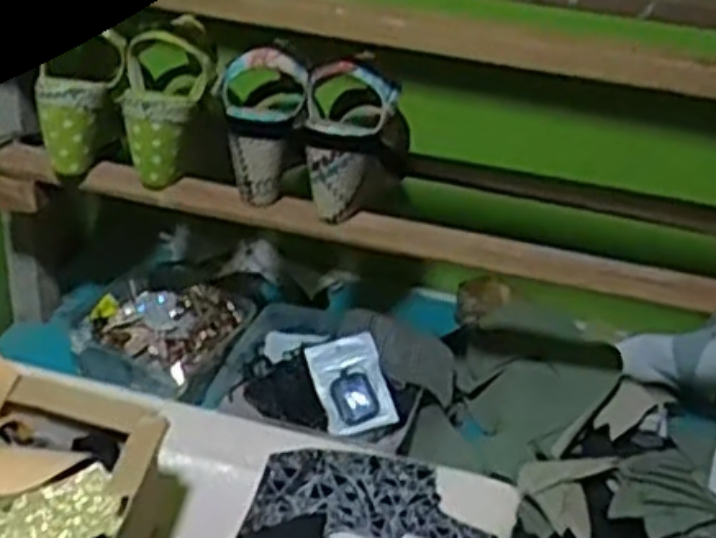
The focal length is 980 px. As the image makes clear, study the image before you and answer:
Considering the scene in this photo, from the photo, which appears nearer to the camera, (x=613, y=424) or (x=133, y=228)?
(x=613, y=424)

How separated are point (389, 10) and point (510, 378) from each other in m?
0.443

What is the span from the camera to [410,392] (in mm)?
956

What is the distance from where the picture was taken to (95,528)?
2.069 ft

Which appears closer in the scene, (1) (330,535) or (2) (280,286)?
(1) (330,535)

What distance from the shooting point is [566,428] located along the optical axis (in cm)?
100.1

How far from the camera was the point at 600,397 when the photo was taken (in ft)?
3.299

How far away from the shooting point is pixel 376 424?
0.938m

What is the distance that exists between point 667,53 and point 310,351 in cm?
43.9

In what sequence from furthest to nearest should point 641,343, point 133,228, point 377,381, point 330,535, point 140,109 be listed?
point 133,228 → point 641,343 → point 377,381 → point 140,109 → point 330,535

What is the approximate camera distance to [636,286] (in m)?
0.844

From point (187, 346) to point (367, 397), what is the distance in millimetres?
193

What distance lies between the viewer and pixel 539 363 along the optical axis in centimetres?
102.9

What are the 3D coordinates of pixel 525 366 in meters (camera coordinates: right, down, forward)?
(0.175, 0.102, 1.031)

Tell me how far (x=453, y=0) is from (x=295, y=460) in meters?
0.369

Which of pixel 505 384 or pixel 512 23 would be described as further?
pixel 505 384

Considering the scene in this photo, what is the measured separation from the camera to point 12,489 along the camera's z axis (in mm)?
641

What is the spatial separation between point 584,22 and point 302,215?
0.968 ft

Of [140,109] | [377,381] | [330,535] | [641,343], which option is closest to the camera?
[330,535]

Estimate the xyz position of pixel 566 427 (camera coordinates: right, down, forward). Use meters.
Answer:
(0.212, 0.161, 1.002)

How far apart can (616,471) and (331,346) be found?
302 millimetres

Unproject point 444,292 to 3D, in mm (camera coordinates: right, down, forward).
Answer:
(105, 29, 1186)

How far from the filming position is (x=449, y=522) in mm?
740
